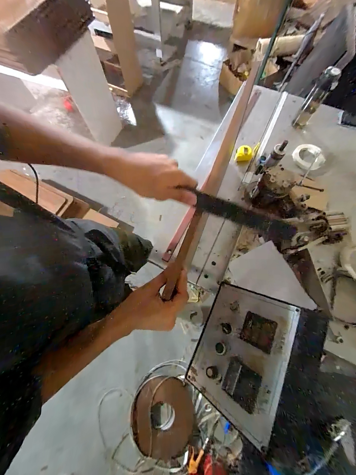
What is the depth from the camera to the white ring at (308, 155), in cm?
83.8
